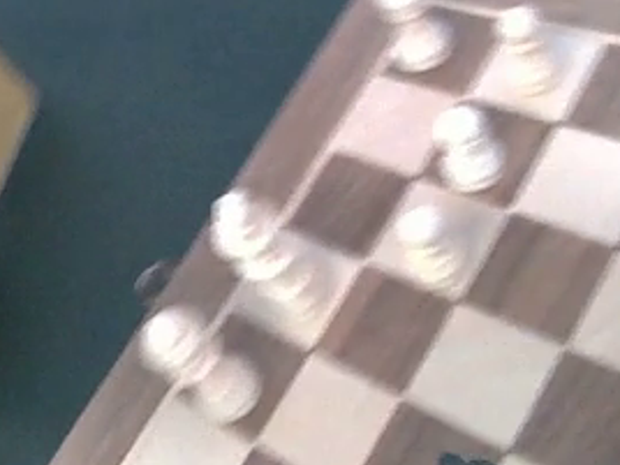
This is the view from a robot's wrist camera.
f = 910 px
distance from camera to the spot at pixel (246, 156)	33 cm
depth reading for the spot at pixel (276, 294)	26 cm
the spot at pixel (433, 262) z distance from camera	26 cm
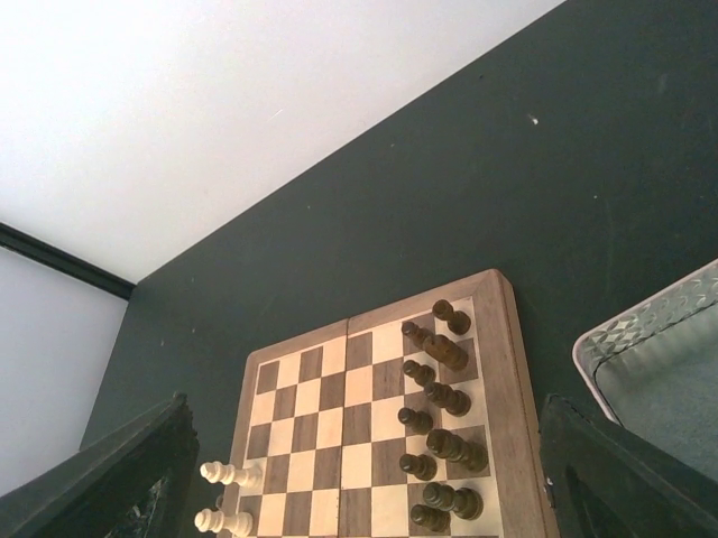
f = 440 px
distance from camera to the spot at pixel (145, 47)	53 cm
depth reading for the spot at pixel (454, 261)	39 cm
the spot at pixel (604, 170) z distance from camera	33 cm
